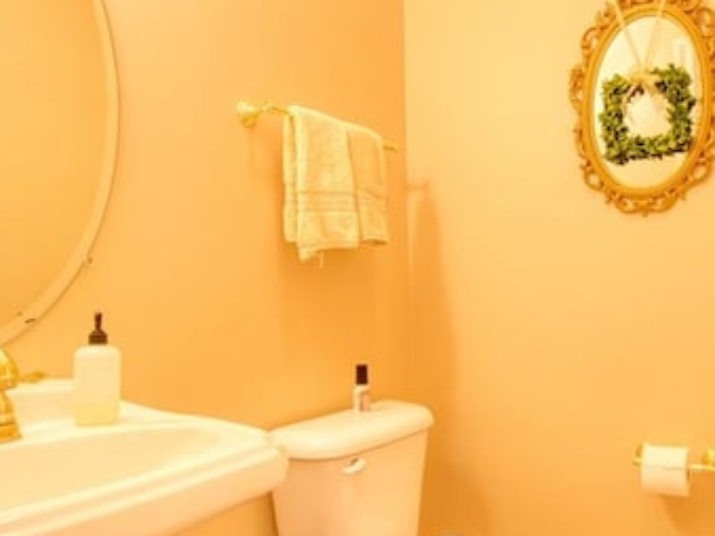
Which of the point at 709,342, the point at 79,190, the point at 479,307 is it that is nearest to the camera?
the point at 79,190

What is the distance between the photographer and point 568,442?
5.04 feet

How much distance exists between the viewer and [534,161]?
164 centimetres

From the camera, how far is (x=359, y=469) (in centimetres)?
130

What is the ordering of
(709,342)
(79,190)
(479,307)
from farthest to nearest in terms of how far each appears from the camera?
(479,307) → (709,342) → (79,190)

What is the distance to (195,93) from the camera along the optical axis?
4.28 ft

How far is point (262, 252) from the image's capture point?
1407 mm

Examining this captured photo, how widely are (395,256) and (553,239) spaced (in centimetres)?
48

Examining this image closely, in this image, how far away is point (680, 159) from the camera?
4.56 feet

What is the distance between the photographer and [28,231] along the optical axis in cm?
107

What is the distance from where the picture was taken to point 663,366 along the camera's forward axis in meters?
1.40

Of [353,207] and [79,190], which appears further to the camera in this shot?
[353,207]

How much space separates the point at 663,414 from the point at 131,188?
1.28 meters

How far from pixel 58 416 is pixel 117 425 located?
123 millimetres

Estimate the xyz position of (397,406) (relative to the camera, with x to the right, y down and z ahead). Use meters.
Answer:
(0.11, 0.37, 1.58)

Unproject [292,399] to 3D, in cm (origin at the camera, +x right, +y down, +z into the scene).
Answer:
(-15, 32, 145)

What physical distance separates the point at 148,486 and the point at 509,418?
1207mm

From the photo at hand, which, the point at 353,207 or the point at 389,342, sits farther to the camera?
the point at 389,342

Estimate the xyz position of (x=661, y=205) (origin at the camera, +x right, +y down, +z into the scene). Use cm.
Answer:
(76, -15, 142)

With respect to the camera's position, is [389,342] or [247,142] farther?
[389,342]

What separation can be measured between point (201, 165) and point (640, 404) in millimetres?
1166

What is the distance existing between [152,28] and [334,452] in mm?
903

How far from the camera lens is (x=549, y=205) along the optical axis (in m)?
1.61
